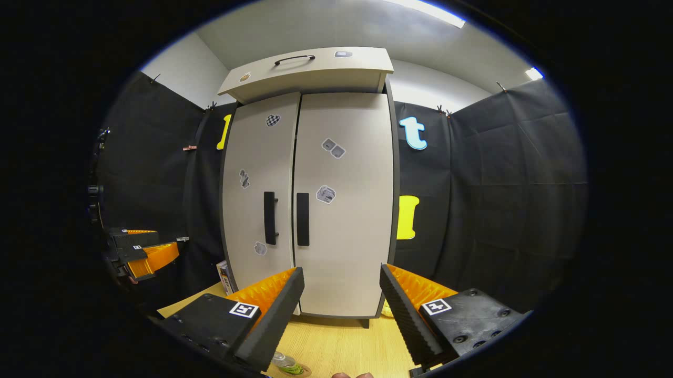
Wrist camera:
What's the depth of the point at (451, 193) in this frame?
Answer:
It's roughly 103.4 cm from the lens.
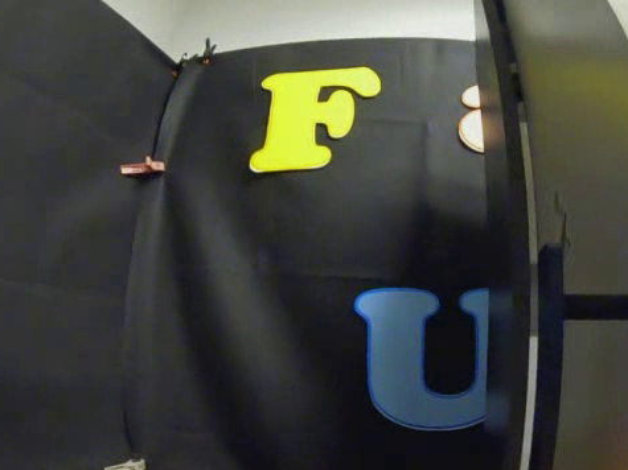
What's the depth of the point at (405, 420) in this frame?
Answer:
It's roughly 72.5 cm from the lens.
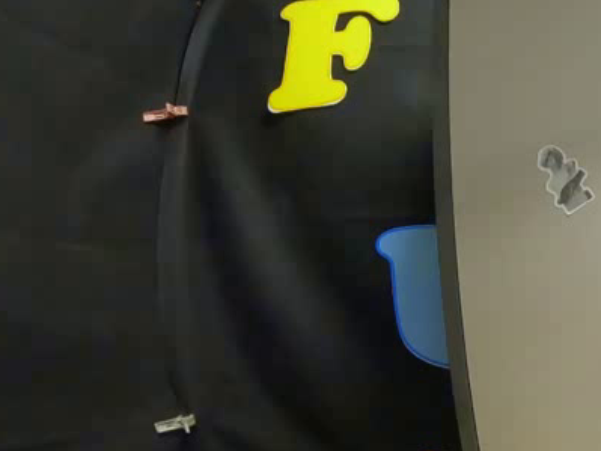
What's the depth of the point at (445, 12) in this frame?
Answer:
It's roughly 42.8 cm from the lens.
